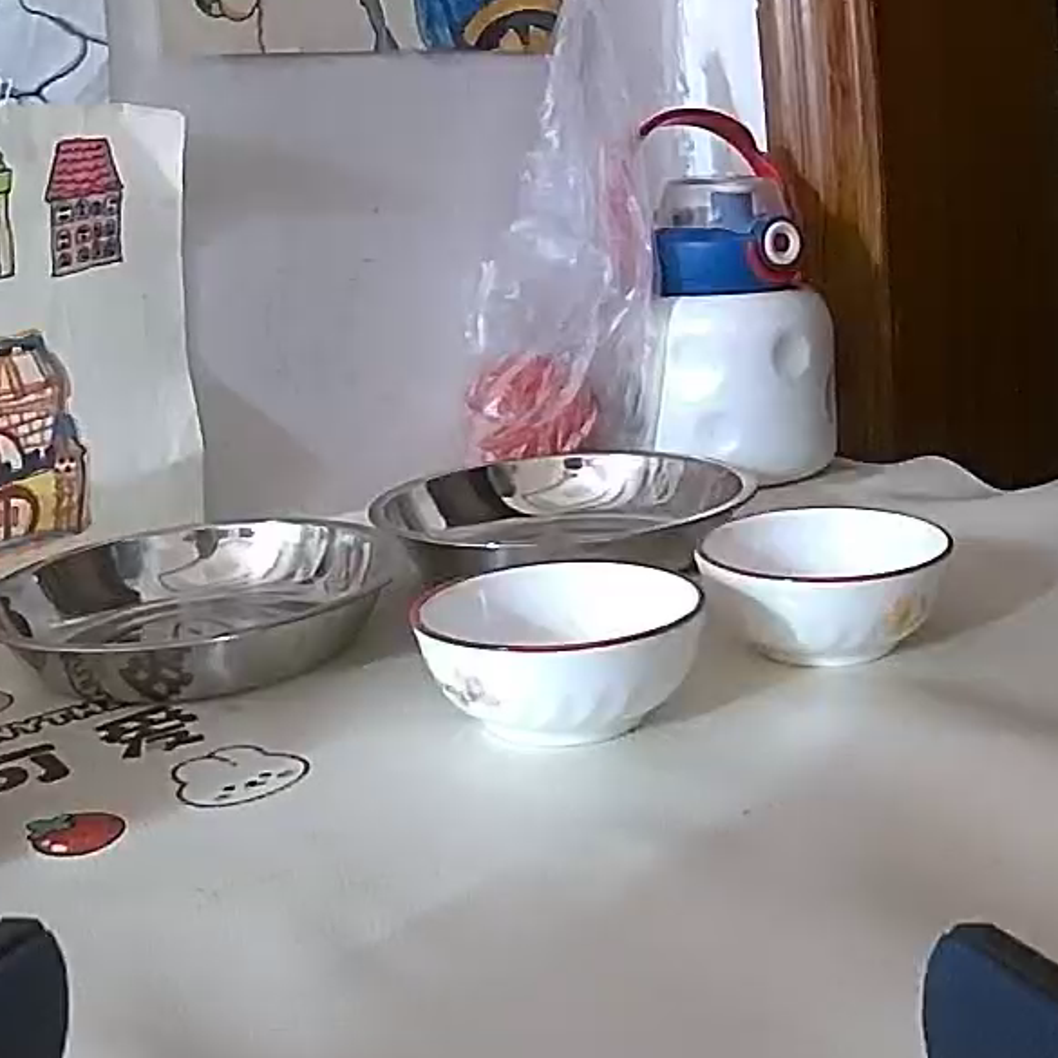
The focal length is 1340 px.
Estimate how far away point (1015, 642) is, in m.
0.429
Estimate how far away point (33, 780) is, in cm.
38.9
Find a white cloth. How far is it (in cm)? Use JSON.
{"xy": [443, 1013], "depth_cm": 26.6}
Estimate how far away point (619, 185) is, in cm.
63.1
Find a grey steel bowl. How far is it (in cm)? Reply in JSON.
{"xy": [141, 604], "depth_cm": 50.1}
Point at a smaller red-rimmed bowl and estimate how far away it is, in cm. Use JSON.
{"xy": [825, 581], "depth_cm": 40.3}
